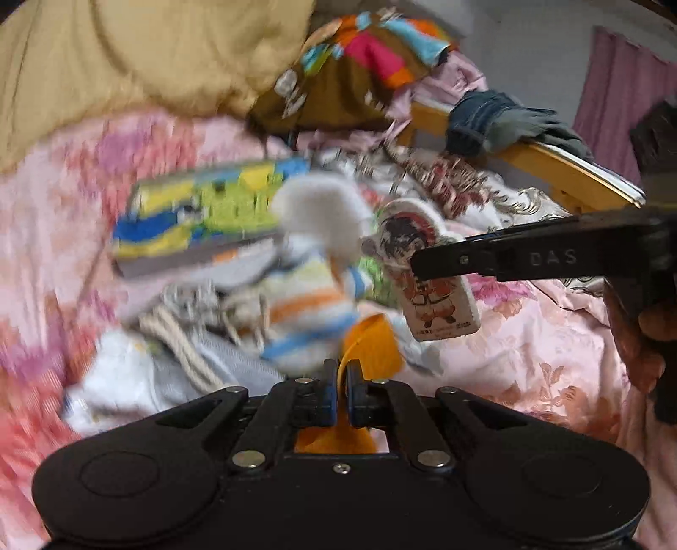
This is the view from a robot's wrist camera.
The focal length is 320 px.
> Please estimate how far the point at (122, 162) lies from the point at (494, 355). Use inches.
Estimated: 26.7in.
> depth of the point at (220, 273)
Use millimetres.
232mm.
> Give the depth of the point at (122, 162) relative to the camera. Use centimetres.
Roughly 46.1cm.
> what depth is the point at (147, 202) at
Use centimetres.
The point at (147, 202) sits about 45.4cm away.
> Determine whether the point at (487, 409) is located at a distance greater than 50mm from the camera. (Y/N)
Y
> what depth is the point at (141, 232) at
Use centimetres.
Its depth is about 38.7cm.
